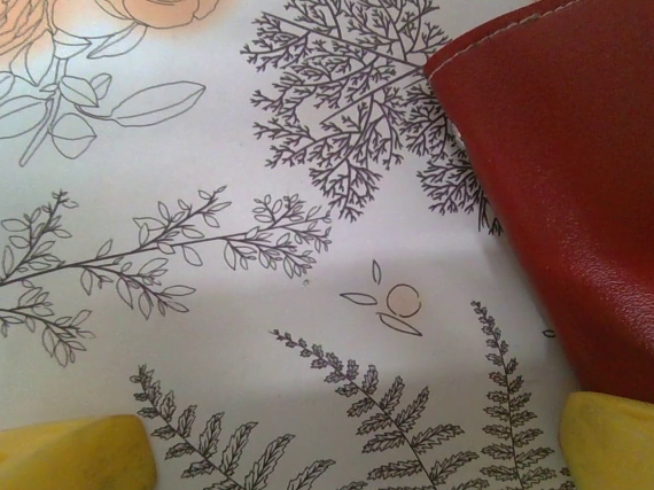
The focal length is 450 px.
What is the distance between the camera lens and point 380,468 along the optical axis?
92mm

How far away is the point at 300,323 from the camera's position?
0.309 ft

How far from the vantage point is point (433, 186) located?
99mm

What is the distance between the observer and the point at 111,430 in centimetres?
8.6

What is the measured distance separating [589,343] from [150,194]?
9.5 centimetres

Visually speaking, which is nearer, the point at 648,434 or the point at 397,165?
the point at 648,434

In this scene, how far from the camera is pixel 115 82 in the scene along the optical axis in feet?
0.322

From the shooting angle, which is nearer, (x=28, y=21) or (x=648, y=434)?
(x=648, y=434)

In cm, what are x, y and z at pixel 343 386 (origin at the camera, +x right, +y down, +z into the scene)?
(0.4, 3.0, 9.3)

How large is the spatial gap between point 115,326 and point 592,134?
10.4 cm

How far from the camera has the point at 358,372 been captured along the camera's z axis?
0.307 ft

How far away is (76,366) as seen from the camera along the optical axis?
0.298 feet

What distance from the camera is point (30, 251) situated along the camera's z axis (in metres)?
0.093

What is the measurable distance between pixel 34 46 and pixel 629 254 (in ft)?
0.427

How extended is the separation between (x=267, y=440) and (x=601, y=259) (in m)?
0.076

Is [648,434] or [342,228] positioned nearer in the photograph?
[648,434]

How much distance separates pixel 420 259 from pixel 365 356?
0.94 inches

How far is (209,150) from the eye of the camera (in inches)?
3.83

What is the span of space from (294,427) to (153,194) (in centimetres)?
5.7

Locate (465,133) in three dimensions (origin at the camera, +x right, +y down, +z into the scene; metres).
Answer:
(0.029, -0.023, 0.092)

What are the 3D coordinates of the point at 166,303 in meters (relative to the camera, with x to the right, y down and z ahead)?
(-0.033, 0.012, 0.093)
